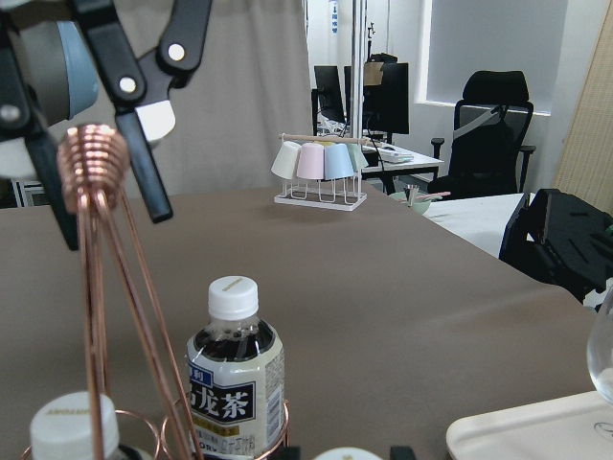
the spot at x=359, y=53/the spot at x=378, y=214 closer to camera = spot at x=378, y=214
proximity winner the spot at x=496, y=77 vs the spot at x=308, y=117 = spot at x=308, y=117
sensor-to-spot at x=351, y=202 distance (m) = 1.19
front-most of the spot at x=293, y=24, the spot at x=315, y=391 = spot at x=315, y=391
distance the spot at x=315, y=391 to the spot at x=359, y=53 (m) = 1.08
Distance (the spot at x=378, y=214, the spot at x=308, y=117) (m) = 0.98
